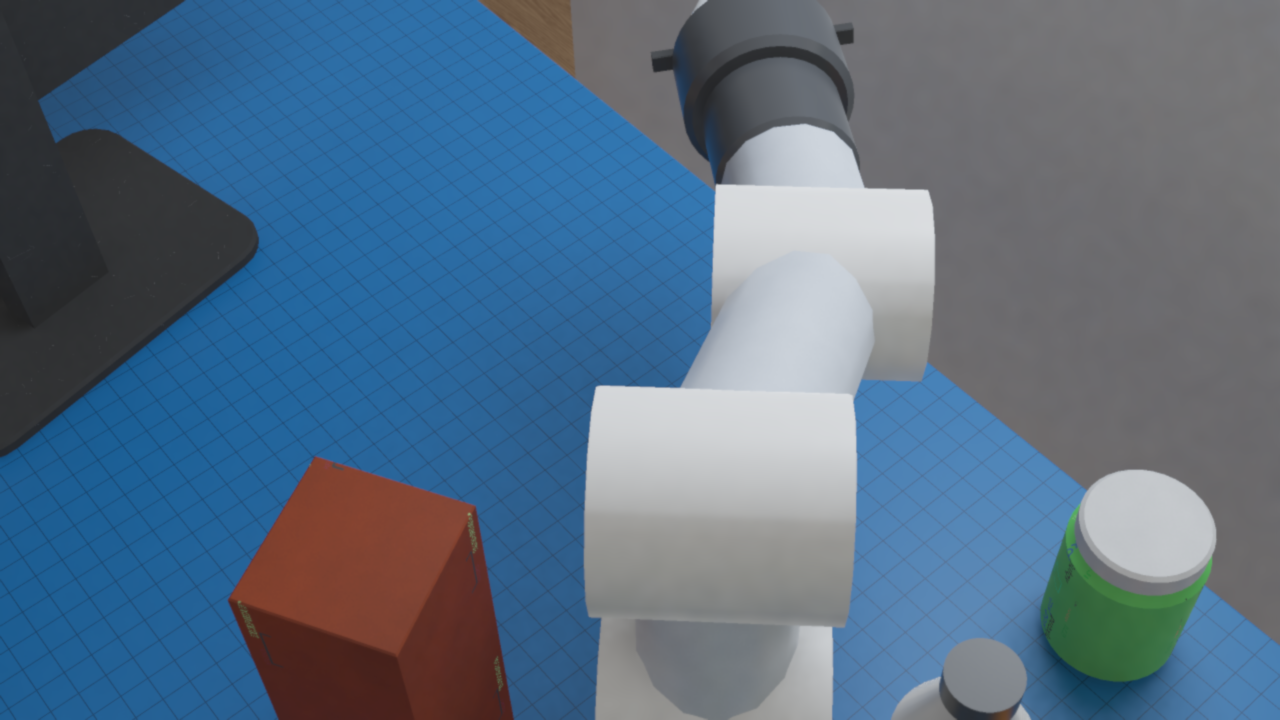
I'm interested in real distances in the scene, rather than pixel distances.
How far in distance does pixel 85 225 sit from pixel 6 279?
0.053 meters

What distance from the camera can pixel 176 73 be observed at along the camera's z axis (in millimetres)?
1086

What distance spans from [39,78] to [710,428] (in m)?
0.524

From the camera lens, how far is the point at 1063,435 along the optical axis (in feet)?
4.768

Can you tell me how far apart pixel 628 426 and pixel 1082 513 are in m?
0.293

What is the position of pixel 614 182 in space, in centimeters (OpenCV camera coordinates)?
(-1.6, -11.1, 101.3)

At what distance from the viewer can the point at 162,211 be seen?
3.252 ft

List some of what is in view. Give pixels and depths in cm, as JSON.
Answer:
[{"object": "jar", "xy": [1127, 575], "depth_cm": 72.0}]

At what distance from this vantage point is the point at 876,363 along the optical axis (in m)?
0.659

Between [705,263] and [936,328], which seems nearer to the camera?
[705,263]

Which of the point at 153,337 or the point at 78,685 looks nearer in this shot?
the point at 78,685

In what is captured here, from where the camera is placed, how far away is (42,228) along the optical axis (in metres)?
0.902

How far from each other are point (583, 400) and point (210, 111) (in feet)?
1.141

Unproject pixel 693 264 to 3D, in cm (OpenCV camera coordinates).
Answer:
(3.2, -5.7, 96.8)

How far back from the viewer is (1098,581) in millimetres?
736

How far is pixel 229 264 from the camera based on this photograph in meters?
0.963

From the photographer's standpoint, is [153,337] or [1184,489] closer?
[1184,489]

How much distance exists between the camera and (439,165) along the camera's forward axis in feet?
3.364
